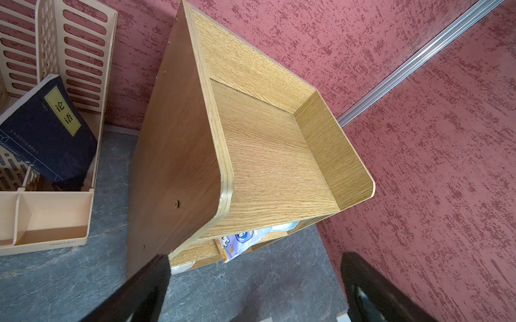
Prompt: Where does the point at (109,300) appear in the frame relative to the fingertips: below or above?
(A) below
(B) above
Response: (A) below

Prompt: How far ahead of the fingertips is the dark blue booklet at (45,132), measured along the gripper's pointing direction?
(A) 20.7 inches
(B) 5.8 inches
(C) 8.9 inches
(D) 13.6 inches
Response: (C) 8.9 inches

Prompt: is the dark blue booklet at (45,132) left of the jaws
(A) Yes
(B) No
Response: (A) Yes

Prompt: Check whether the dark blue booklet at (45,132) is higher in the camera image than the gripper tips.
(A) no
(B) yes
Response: (B) yes

